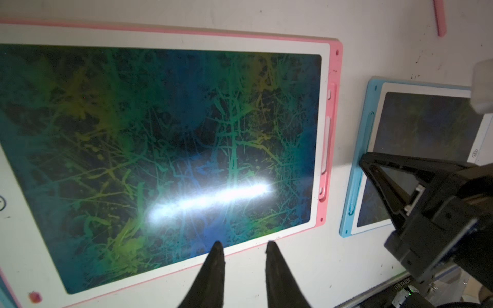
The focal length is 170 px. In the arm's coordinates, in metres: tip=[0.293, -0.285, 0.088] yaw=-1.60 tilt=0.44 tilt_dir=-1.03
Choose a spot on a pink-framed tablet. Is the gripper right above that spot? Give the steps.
Pink-framed tablet: at (160, 133)
Where the gripper would land: (217, 193)
Error right in the picture ~ -0.042 m
Error up in the picture ~ 0.055 m
Picture right, in the arm's axes = (cos(yaw), sin(yaw)) = (cos(-1.60), sin(-1.60)) = (-0.029, -1.000)
Picture up, in the arm's axes = (-sin(yaw), cos(yaw)) = (1.000, -0.029)
Move = error right * picture right + error up * picture up = -0.042 * (-0.029, -1.000) + 0.055 * (1.000, -0.029) = (0.056, 0.040) m
Goal = tip + move = (0.293, -0.285) + (0.056, 0.040) = (0.349, -0.245) m
Distance to move = sqrt(0.056**2 + 0.040**2) = 0.069 m
Lined up (within 0.02 m)? 0.069 >= 0.02, so no
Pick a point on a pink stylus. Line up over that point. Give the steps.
Pink stylus: at (440, 18)
Where the gripper would land: (217, 193)
Error right in the picture ~ 0.262 m
Error up in the picture ~ 0.165 m
Picture right, in the arm's axes = (cos(yaw), sin(yaw)) = (cos(-1.60), sin(-1.60)) = (-0.029, -1.000)
Picture up, in the arm's axes = (-sin(yaw), cos(yaw)) = (1.000, -0.029)
Move = error right * picture right + error up * picture up = 0.262 * (-0.029, -1.000) + 0.165 * (1.000, -0.029) = (0.157, -0.267) m
Goal = tip + move = (0.293, -0.285) + (0.157, -0.267) = (0.450, -0.552) m
Distance to move = sqrt(0.157**2 + (-0.267)**2) = 0.310 m
Lined up already (within 0.02 m)? 0.310 >= 0.02, so no
